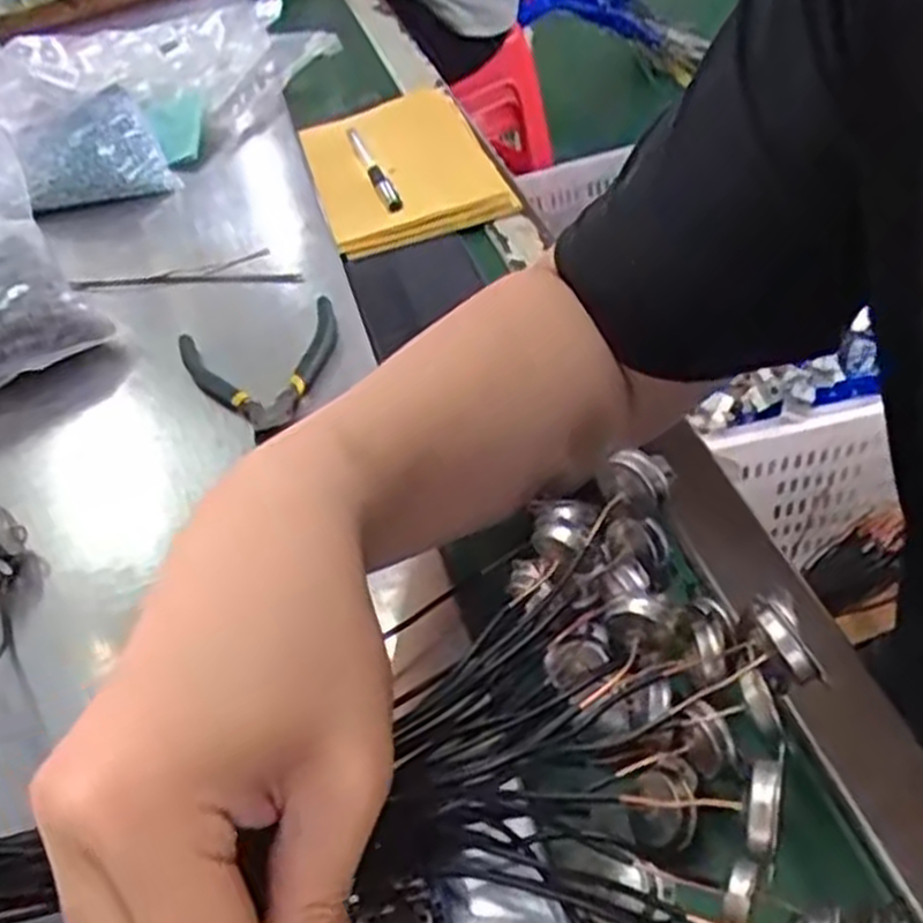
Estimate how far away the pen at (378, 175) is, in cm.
68.9
